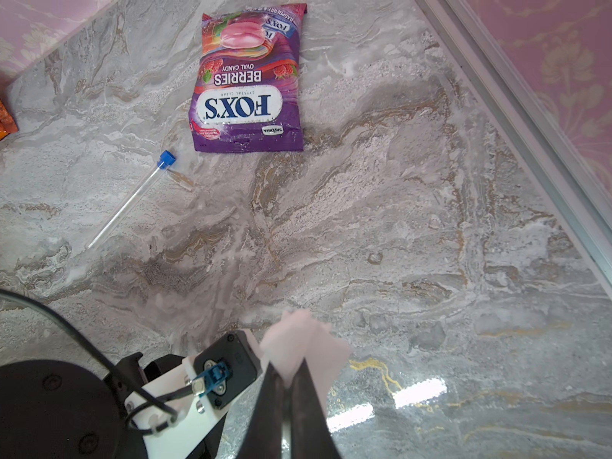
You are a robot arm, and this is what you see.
What is the direct line distance between the white wipe near (307, 345) and the surface at (95, 386)?
3.8 in
Depth of the surface at (205, 177) from the viewer?
11.9 in
Estimate the distance from the camera to the white wipe near (307, 345).
3.5 in
Quick sanity check: the surface at (554, 371) more than 20 in out from the camera?
no
Is the surface at (397, 236) in excess of 15 in from the lens?
no
